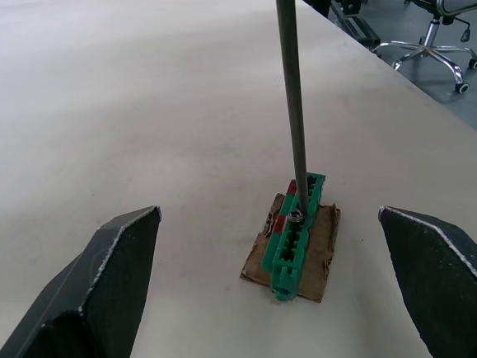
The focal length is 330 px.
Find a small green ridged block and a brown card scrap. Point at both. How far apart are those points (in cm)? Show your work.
Small green ridged block: pixel (284, 255), depth ≈ 10.1 cm
Brown card scrap: pixel (323, 231), depth ≈ 11.6 cm
Offset in the image plane ≈ 1.7 cm
Depth offset = 11.6 − 10.1 = 1.5 cm
Total distance = √(offset in the image plane² + depth offset²) = √(1.7² + 1.5²) = 2.3 cm
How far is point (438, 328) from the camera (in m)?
0.071
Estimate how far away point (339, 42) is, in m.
0.247
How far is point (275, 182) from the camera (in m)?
0.141
